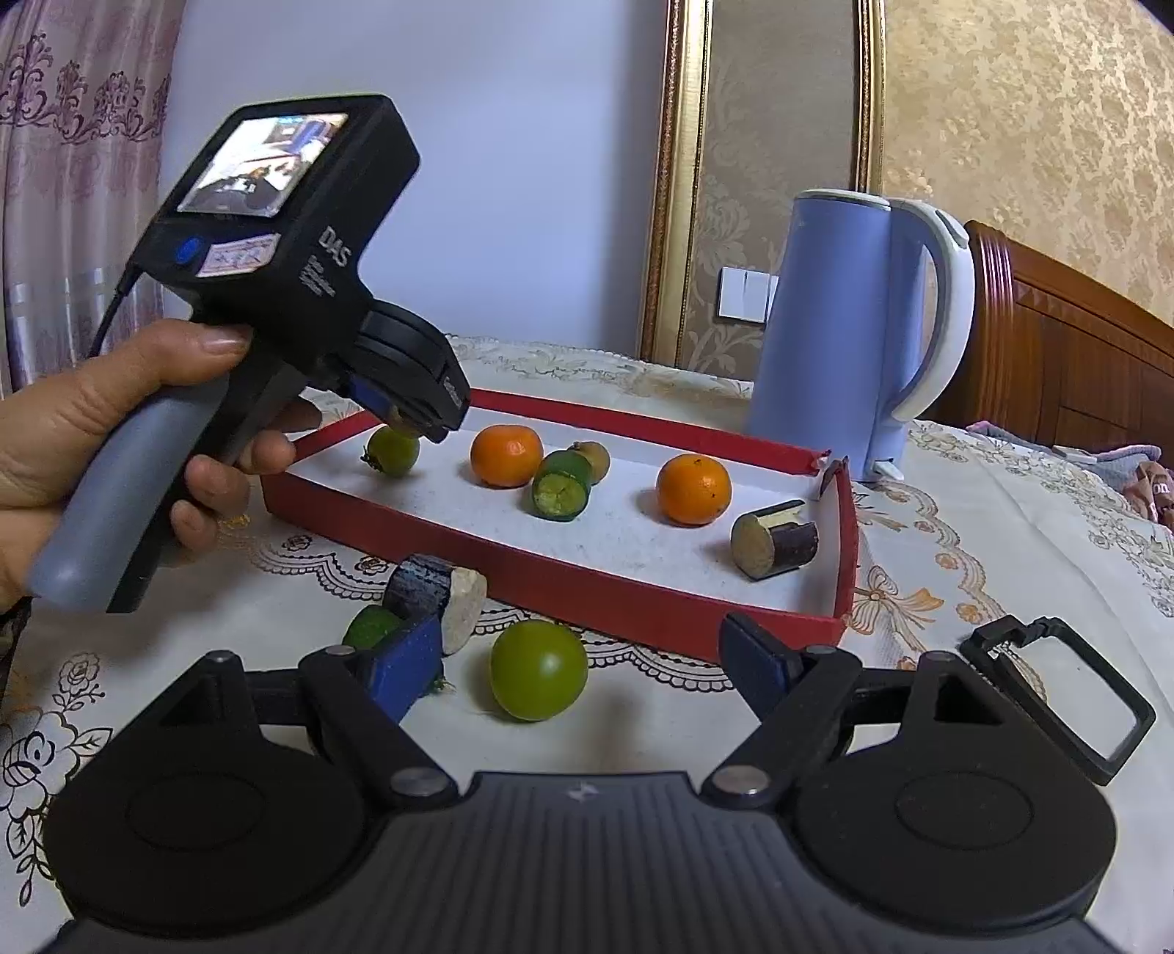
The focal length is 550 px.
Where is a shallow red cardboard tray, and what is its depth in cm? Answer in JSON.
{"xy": [633, 610], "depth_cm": 21.5}
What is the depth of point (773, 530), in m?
0.257
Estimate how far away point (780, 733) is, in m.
0.066
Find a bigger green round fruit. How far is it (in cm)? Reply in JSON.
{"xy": [536, 660], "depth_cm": 17.4}
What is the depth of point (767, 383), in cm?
44.9
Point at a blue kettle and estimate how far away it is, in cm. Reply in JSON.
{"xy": [841, 382], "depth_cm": 39.0}
